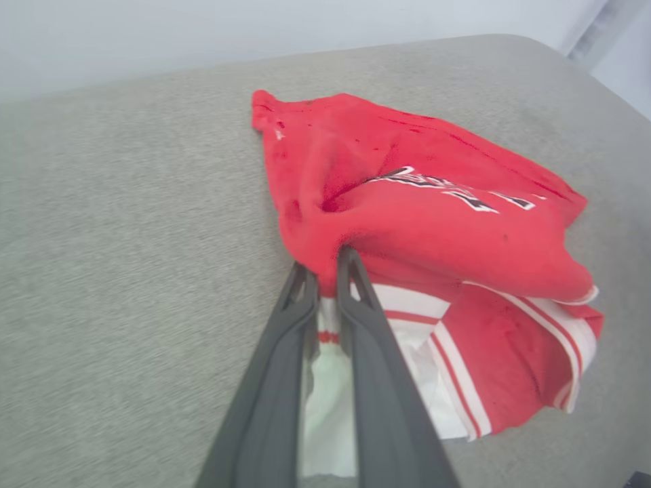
Operator: Not the pixel distance, the real one: how far is point x=464, y=333 from the garment at x=426, y=223?
[A] 8.6 centimeters
[B] 12.8 centimeters
[C] 19.1 centimeters
Robot: B
Operator: i need the depth for point x=464, y=333
[A] 21.7 centimeters
[B] 59.3 centimeters
[C] 13.2 centimeters
[D] 35.9 centimeters
Robot: A
Operator: How far does the camera sit from point x=93, y=74?
[A] 26.0 centimeters
[B] 79.8 centimeters
[C] 14.8 centimeters
[D] 45.5 centimeters
Robot: D
Operator: Is the garment at x=426, y=223 out past 20 centimeters from the camera?
[A] Yes
[B] No
Robot: B
